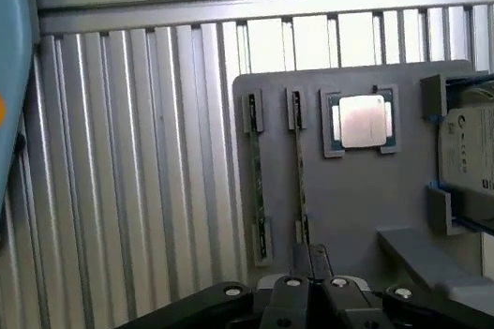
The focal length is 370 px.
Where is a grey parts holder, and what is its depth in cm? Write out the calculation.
Pixel: (357, 193)
Edges: (241, 185), (436, 172)
Size in pixels = √((436 - 241)² + (185 - 172)²) = 195 px
Real size ≈ 17.2 cm
Depth = focal length · real size / size in pixels = 370 · 17.2 / 195 = 32.6 cm
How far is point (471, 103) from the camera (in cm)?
26.0
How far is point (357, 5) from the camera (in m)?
0.321
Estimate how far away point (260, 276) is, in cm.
32.8
